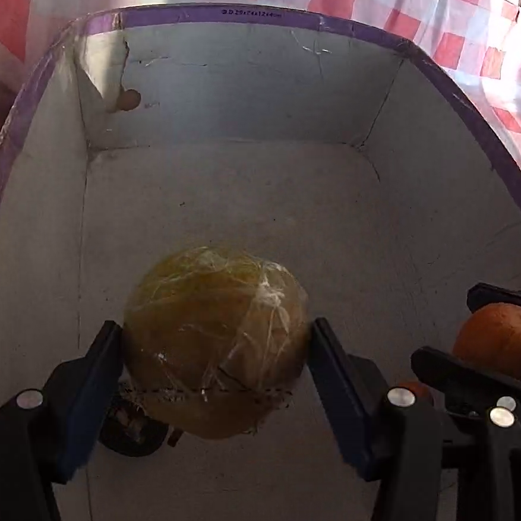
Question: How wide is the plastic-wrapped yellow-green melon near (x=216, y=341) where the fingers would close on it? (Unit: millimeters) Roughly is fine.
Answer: 54 mm

